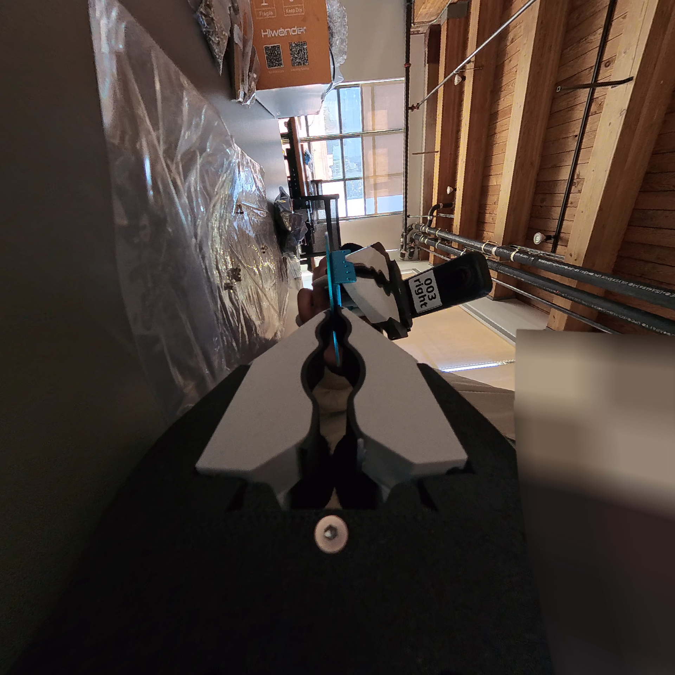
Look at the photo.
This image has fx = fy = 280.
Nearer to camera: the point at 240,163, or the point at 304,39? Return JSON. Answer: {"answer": "point at 240,163"}
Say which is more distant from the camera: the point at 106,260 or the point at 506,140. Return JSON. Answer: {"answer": "point at 506,140"}
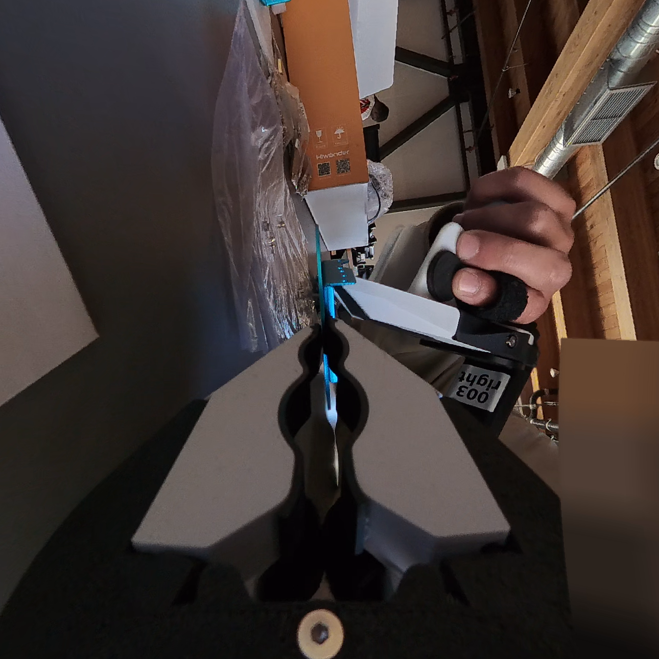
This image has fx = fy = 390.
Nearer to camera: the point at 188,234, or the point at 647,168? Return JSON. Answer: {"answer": "point at 188,234"}
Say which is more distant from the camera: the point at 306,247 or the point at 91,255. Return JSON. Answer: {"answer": "point at 306,247"}
